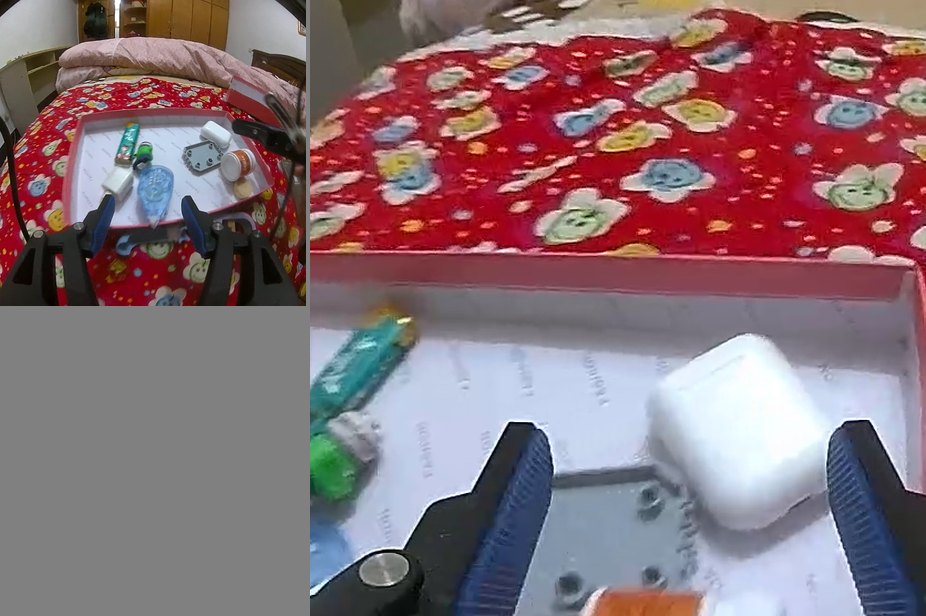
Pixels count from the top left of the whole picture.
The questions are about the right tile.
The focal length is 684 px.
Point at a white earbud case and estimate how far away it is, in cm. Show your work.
Pixel: (736, 428)
Edges: (675, 482), (807, 390)
Span in the image = sqrt((807 - 675)^2 + (482 - 390)^2) = 161 px
Physical span ≈ 4.5 cm
Depth = focal length * physical span / span in the image = 684 * 4.5 / 161 = 19.1 cm
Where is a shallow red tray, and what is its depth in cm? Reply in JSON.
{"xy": [922, 359], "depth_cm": 18.0}
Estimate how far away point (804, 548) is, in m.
0.172
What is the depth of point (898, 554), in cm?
8.0
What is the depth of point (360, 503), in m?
0.199
